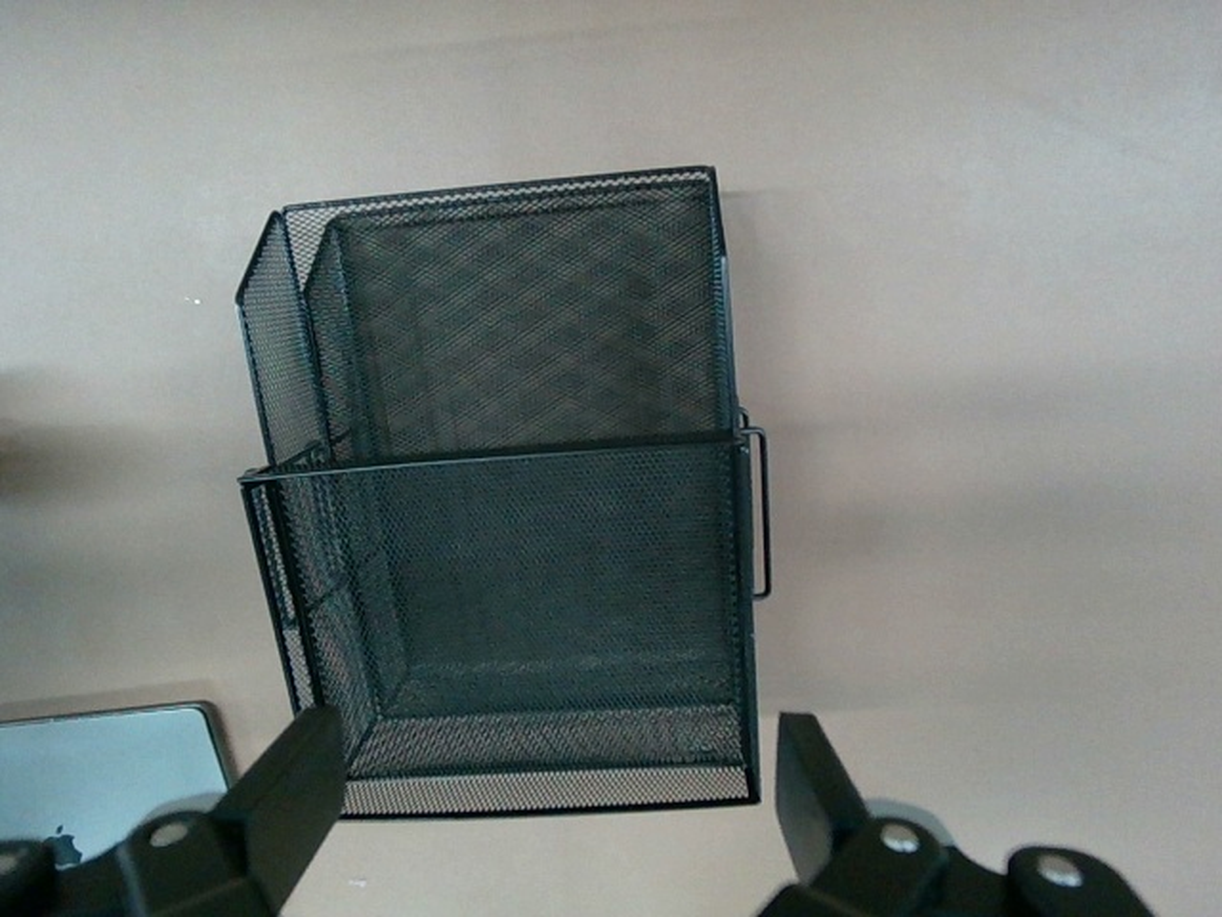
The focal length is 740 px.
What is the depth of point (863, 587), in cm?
52.1
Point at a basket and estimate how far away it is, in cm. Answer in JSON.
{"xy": [499, 505], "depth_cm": 51.4}
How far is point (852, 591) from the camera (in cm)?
52.2
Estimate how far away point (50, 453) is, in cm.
52.6
